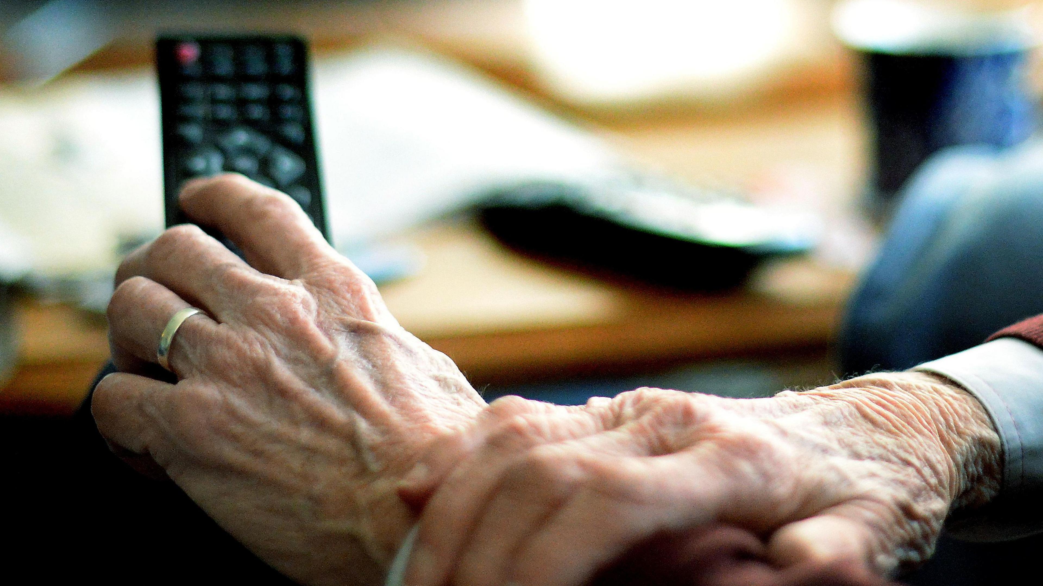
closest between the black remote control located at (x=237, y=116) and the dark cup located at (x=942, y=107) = black remote control
